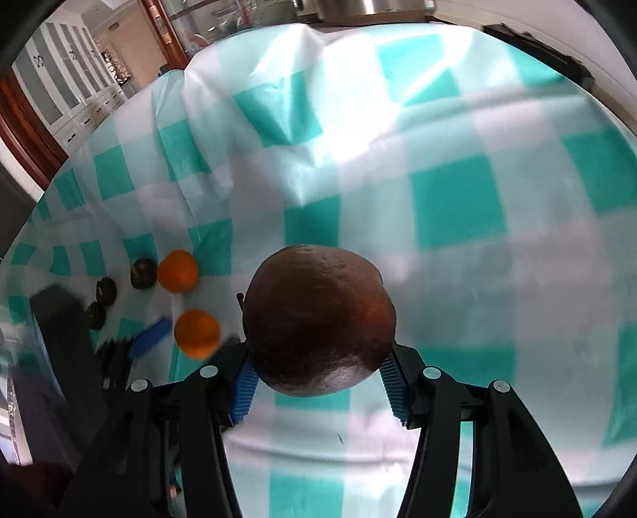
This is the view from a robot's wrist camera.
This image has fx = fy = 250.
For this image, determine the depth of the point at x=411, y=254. Its depth is about 0.138 m.
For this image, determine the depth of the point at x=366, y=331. Its depth is about 0.079 m.
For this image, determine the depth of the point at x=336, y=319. Its depth is about 0.076 m.
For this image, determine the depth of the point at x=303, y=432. Its depth is about 0.147 m.
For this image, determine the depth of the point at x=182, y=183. Its depth is about 0.200 m.
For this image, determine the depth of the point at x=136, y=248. Its depth is about 0.242 m.
